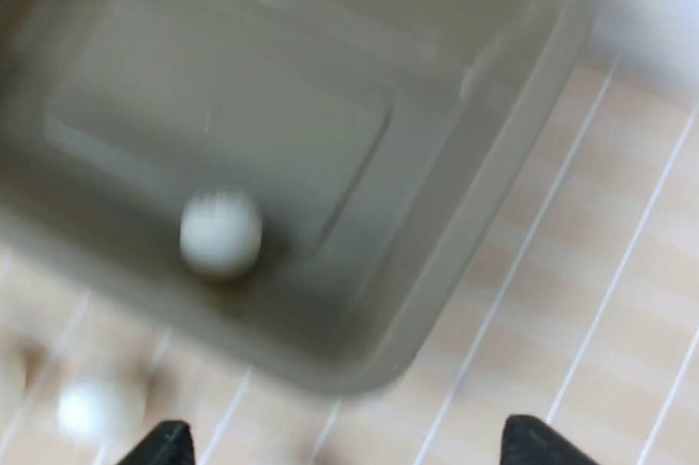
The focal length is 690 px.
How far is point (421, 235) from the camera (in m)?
0.305
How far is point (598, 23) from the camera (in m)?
0.364
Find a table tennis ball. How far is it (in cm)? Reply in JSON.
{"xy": [219, 219], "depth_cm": 32.4}
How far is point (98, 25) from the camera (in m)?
0.375
